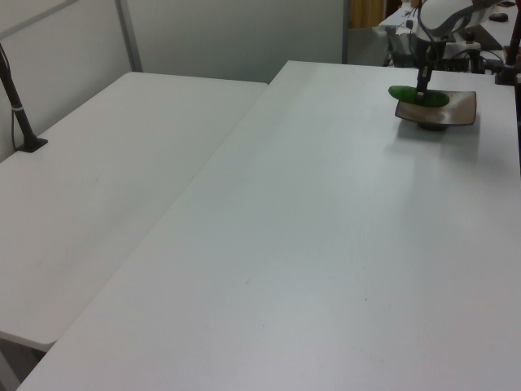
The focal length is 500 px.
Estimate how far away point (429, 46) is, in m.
1.301
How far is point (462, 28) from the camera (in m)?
1.155
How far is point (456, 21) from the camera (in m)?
1.099
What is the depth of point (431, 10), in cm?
112.1
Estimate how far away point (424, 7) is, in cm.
113.6
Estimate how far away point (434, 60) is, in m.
1.307
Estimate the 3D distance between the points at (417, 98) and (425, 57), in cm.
12.3
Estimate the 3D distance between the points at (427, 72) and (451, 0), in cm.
26.5
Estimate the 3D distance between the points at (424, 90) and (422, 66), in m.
0.066
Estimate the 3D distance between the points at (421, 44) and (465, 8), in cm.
23.4
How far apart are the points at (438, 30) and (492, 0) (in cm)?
13.9
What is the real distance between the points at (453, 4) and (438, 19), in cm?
4.5
